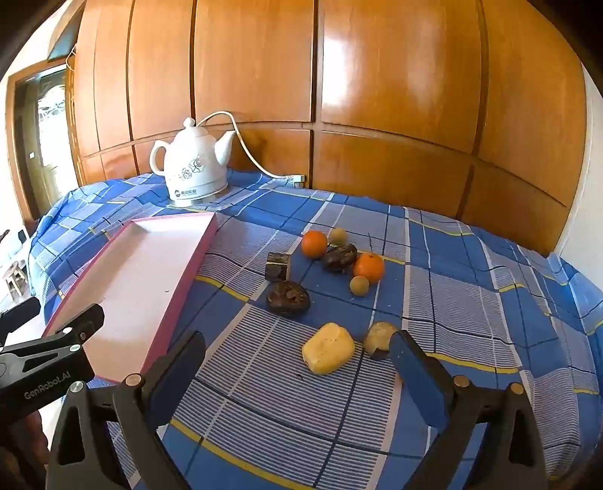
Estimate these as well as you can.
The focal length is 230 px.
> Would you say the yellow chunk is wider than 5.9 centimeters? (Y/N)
N.
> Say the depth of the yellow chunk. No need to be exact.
Approx. 19 centimeters.
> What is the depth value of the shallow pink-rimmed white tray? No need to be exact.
Approx. 32 centimeters.
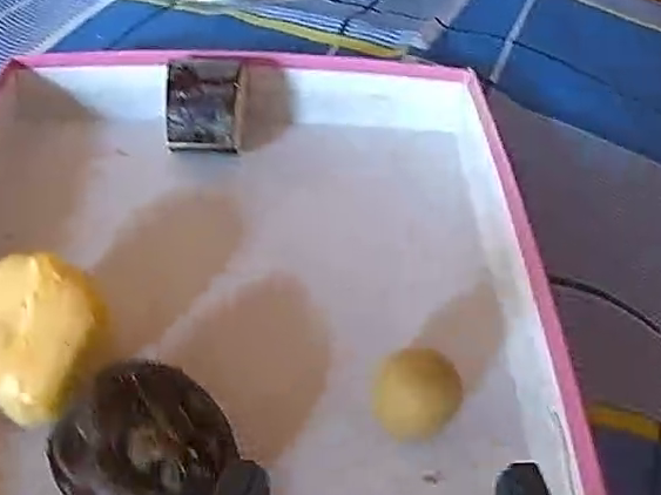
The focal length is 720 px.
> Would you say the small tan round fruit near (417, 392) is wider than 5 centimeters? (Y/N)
N.
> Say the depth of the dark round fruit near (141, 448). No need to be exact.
Approx. 16 centimeters.
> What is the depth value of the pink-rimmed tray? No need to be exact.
Approx. 25 centimeters.
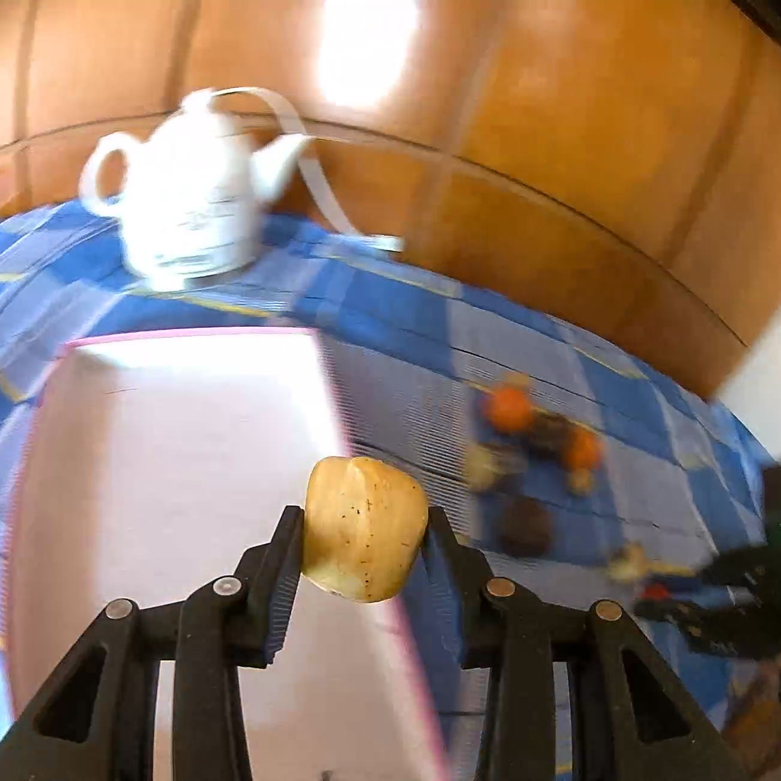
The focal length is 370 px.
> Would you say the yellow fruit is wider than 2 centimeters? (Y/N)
Y.
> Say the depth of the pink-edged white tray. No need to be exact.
Approx. 20 centimeters.
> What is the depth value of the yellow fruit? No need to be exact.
Approx. 10 centimeters.
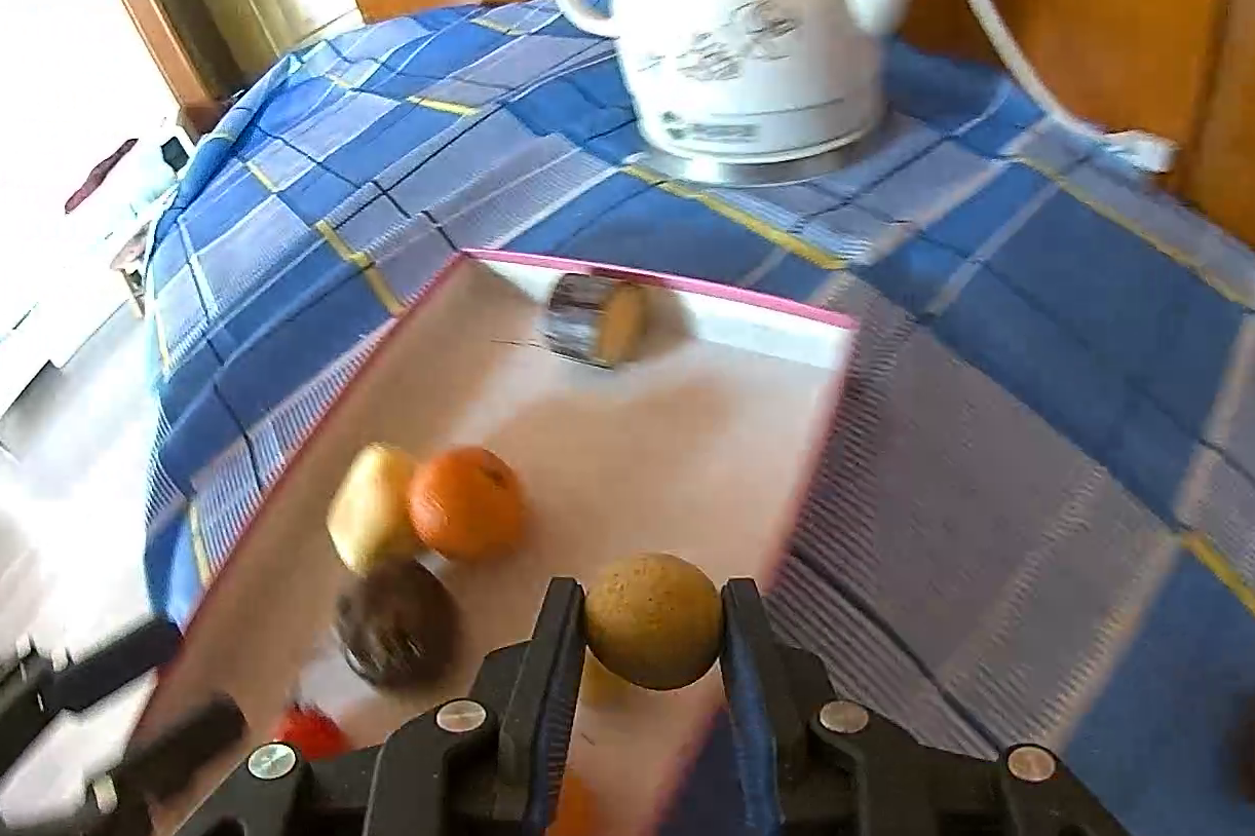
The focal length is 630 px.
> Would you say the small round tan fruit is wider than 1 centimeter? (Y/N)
Y.
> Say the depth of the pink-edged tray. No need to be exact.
Approx. 23 centimeters.
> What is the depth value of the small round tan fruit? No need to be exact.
Approx. 10 centimeters.
